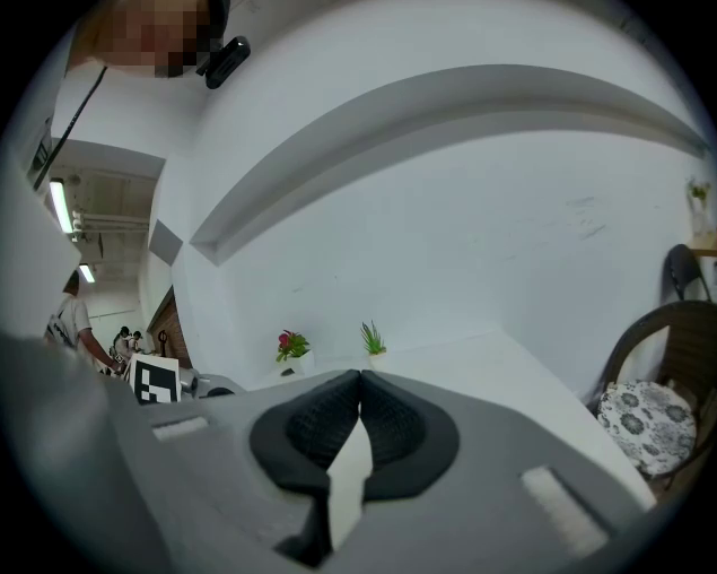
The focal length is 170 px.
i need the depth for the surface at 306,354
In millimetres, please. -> around 535 millimetres
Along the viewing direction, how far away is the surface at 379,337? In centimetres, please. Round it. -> around 53 centimetres
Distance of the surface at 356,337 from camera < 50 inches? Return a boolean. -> true
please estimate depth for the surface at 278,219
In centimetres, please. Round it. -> around 65 centimetres
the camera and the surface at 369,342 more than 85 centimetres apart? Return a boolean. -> false
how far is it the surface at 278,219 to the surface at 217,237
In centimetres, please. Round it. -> around 52 centimetres
